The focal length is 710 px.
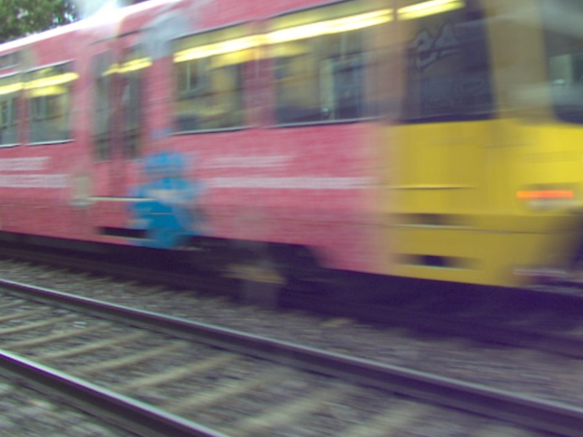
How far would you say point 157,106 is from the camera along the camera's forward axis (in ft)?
27.9

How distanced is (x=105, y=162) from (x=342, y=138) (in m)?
4.18

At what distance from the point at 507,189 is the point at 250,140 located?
301cm

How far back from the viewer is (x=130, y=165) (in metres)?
9.07

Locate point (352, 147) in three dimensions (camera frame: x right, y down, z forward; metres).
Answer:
(0.56, -0.62, 6.35)

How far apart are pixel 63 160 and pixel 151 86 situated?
7.88 ft

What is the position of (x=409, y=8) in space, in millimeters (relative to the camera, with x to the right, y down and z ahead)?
(1405, -2447, 8264)

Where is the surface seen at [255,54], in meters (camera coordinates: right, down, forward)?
(-0.52, -2.36, 10.46)

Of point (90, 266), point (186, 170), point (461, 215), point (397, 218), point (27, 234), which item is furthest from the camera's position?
point (27, 234)

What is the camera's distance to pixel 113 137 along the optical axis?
936 centimetres

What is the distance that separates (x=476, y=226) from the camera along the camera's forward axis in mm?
5455

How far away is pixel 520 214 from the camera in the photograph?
17.5ft

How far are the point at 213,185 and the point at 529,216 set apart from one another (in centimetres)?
370

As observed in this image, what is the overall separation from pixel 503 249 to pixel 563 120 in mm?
1050

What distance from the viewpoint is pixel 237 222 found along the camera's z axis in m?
7.63

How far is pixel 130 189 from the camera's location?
9080 millimetres

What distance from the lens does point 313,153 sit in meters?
6.73

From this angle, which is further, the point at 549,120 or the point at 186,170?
the point at 186,170

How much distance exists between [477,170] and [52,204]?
7143mm

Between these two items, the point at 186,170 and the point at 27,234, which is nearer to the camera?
the point at 186,170

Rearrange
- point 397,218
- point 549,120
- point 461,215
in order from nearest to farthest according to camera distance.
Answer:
point 549,120 → point 461,215 → point 397,218

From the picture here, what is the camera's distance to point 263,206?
287 inches
